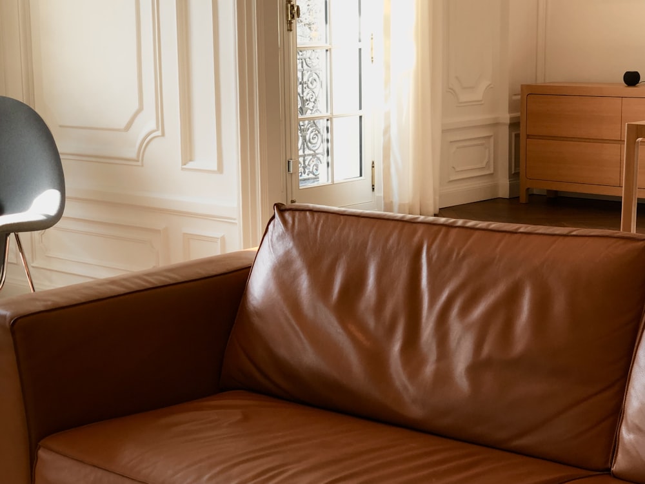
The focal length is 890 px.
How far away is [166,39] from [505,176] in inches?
137

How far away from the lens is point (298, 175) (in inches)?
189

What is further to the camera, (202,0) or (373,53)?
(373,53)

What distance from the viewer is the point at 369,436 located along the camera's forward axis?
166 centimetres

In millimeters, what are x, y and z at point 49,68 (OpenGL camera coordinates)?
(-1247, 792, -4078)

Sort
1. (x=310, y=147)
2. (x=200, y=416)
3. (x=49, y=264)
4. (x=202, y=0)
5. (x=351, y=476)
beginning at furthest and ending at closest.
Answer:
(x=310, y=147) > (x=49, y=264) > (x=202, y=0) > (x=200, y=416) > (x=351, y=476)

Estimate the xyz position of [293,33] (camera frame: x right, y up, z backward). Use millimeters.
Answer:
(-151, 1091, -4676)

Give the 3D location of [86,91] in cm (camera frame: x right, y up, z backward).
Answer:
(-105, 67, -396)

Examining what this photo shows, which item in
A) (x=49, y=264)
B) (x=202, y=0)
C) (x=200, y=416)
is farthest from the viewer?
(x=49, y=264)

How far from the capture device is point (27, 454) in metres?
1.75

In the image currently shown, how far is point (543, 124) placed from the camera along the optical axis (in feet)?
20.2

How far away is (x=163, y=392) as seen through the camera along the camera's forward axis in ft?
6.35

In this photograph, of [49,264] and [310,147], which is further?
[310,147]

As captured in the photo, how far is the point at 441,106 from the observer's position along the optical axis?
224 inches

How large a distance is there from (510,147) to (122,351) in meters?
5.06

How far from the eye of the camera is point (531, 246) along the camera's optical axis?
171 cm

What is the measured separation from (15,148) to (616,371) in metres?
2.74

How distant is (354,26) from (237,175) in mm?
2030

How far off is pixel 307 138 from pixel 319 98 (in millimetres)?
249

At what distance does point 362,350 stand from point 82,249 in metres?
2.60

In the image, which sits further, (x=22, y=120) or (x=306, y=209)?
(x=22, y=120)

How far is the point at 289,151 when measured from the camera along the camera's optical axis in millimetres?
4816

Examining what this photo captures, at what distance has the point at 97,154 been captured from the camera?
3.96 meters
